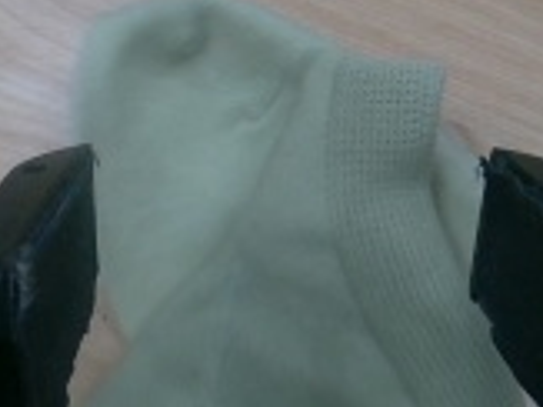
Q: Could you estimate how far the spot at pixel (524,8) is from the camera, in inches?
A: 6.4 inches
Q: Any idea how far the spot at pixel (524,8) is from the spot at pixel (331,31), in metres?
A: 0.043 metres
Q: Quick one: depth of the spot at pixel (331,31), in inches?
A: 6.2 inches
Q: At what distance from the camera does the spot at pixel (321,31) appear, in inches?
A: 6.2 inches
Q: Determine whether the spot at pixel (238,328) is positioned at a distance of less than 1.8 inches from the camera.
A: no
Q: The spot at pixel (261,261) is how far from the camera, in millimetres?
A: 113 millimetres
